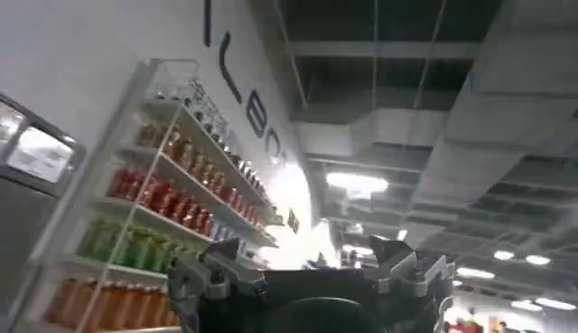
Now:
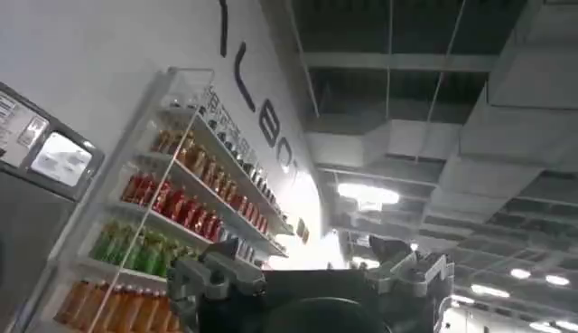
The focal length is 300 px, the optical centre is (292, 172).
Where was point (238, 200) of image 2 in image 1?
[227, 192]
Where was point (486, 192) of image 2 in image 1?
[471, 178]
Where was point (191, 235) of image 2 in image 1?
[181, 229]
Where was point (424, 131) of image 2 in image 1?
[410, 119]
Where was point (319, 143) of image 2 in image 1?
[307, 133]
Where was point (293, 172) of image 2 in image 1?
[282, 163]
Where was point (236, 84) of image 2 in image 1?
[221, 75]
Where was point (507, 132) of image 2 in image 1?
[491, 118]
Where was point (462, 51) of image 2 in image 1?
[448, 38]
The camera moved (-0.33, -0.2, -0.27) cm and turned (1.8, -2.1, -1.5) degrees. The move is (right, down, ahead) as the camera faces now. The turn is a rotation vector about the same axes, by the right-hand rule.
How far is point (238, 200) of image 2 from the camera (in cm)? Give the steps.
Same point in image 1: (227, 192)
Lens distortion: small
Without the rotation = (227, 192) rotated by (-1.8, 2.1, 1.5) degrees = (238, 200)
Parallax in x = 238 - 238 = 0 px, too small to triangulate
Estimated depth ~ 263.7 cm
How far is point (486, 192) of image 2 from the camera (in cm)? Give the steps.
Same point in image 1: (471, 178)
Lens distortion: small
Without the rotation = (471, 178) rotated by (-1.8, 2.1, 1.5) degrees = (486, 193)
Parallax in y = 193 - 192 = 1 px, too small to triangulate
Estimated depth ~ 518.6 cm
